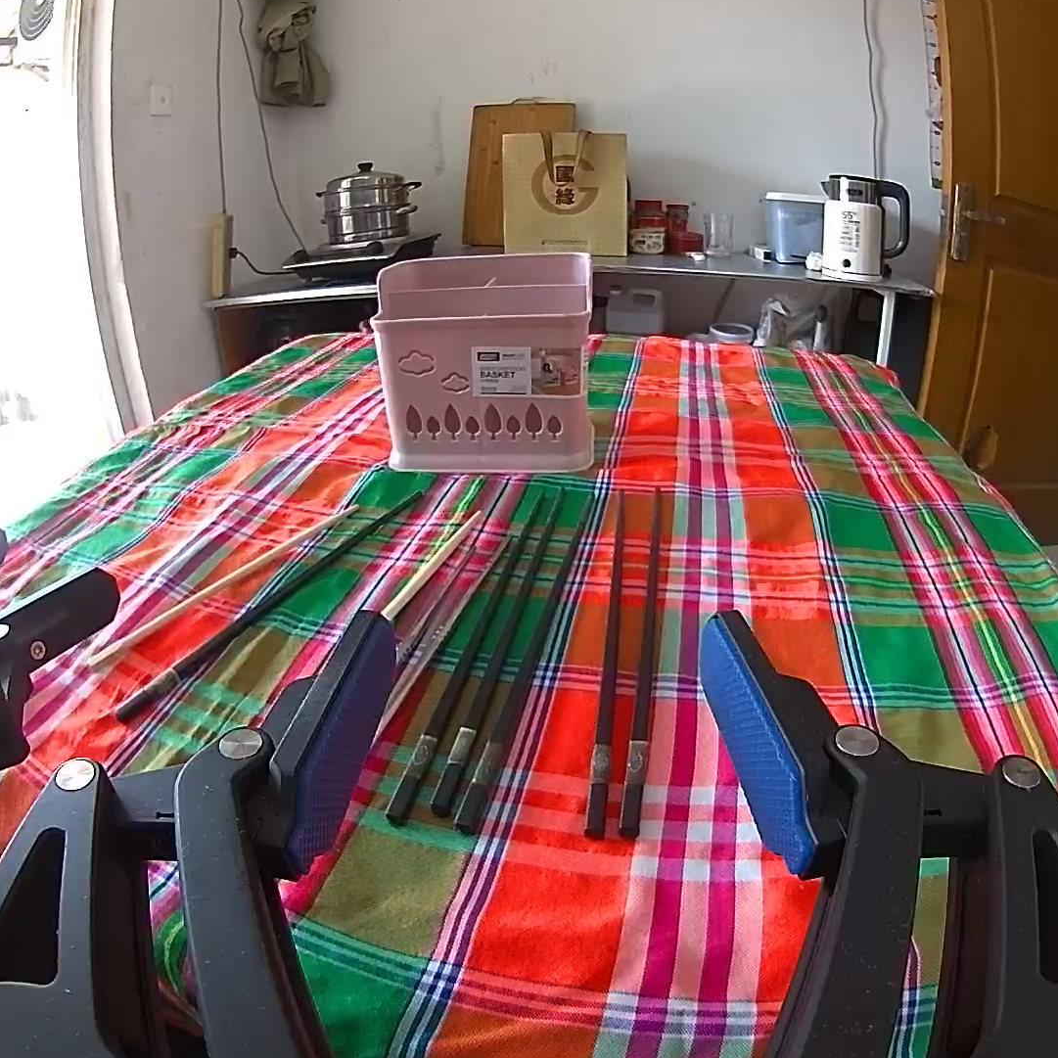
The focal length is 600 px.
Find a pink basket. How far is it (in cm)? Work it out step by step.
Position in the image: (489, 363)
Opposite edges: (380, 364), (586, 362)
Size in pixels = sqrt((586 - 380)^2 + (364 - 362)^2) = 206 px
Actual size ≈ 13.7 cm
Distance = focal length * actual size / size in pixels = 600 * 13.7 / 206 = 39.9 cm
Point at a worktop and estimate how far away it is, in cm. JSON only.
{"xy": [891, 617], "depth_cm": 25.6}
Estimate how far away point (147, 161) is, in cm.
111.3
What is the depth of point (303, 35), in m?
1.420
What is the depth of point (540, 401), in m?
0.394
